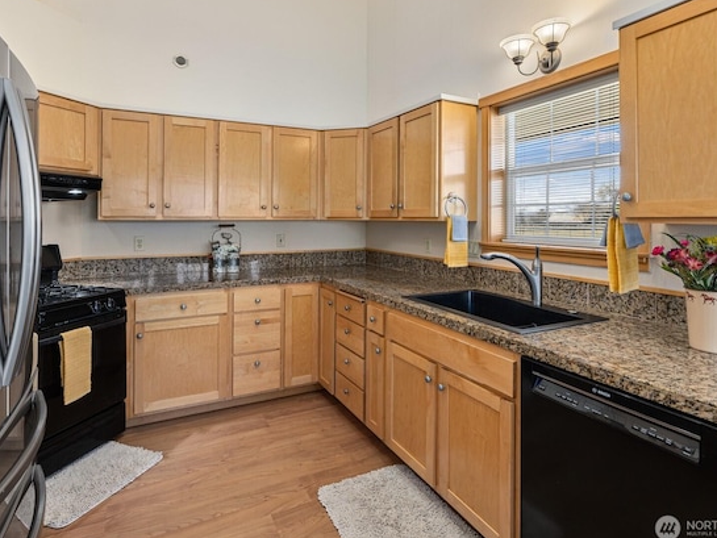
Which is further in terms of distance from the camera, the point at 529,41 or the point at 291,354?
the point at 291,354

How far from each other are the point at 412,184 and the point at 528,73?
0.92 metres

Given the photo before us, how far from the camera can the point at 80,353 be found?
2.32 meters

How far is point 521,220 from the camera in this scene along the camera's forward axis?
2.57 metres

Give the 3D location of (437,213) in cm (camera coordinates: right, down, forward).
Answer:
(49, -34, 266)

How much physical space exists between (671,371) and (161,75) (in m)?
3.58

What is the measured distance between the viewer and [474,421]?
175 cm

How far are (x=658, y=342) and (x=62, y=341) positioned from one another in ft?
8.74

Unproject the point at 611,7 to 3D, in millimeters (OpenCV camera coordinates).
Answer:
(1128, -1170, 1930)

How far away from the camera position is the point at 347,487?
2.20 m

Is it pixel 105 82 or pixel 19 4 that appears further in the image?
pixel 105 82

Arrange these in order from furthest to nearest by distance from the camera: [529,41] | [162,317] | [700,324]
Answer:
[162,317], [529,41], [700,324]

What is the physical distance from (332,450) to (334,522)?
626 millimetres

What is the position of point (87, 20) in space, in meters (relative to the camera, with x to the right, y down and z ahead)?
(-1.88, -1.73, 2.97)

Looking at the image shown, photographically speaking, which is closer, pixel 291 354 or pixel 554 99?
pixel 554 99

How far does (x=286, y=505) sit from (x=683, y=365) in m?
1.75

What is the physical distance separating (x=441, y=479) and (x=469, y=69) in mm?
2407

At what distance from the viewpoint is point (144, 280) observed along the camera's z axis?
3018mm

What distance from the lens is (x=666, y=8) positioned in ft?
4.47

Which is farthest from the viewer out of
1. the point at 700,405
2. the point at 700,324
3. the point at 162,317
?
the point at 162,317

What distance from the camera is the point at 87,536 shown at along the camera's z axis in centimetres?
185

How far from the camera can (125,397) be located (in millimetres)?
2716

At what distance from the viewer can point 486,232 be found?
8.81 feet
